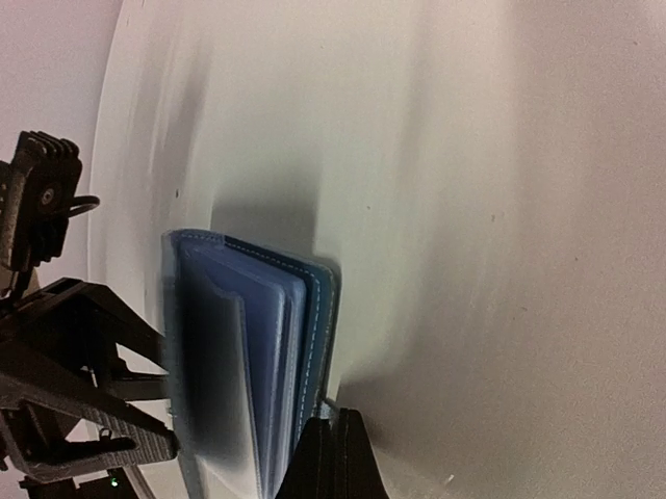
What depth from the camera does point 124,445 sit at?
114 mm

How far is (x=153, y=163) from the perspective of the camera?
0.205 metres

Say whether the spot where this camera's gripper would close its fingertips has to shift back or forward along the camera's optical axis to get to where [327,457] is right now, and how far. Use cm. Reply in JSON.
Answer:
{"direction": "back", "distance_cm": 2.1}

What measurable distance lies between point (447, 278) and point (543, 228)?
2.4 cm

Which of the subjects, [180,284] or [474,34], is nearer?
[474,34]

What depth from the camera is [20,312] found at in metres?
0.121

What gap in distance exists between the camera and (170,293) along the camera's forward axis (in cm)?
12.3

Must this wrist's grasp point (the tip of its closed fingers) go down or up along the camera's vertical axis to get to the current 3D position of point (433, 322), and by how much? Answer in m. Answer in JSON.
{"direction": "up", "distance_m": 0.035}

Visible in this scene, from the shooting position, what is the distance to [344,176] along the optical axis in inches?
3.79

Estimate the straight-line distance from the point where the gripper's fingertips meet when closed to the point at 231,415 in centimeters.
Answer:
3.7

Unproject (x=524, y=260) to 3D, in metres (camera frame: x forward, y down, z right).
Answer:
(0.064, 0.002, 0.040)

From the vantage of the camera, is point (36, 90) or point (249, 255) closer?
point (249, 255)

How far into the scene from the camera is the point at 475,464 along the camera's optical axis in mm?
70

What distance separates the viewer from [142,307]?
231mm

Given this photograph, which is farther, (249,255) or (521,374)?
(249,255)

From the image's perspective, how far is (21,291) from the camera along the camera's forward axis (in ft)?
0.415

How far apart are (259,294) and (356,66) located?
7.0cm

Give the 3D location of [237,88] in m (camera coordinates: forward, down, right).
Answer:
(0.134, -0.066, -0.036)

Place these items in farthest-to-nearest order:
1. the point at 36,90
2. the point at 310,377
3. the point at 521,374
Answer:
the point at 36,90 → the point at 310,377 → the point at 521,374

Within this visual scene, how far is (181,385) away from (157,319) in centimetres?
9.4

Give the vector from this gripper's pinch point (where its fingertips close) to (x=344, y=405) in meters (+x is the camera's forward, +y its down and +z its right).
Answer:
(0.006, -0.006, 0.006)

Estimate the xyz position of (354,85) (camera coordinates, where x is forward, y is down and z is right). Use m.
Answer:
(0.092, -0.046, 0.008)

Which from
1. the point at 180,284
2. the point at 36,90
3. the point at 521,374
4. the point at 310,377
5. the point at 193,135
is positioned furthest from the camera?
the point at 36,90

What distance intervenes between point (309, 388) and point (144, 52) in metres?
0.287

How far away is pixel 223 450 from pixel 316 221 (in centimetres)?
9.2

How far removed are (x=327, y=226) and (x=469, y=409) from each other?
6.2 centimetres

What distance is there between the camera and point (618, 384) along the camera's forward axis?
1.94 inches
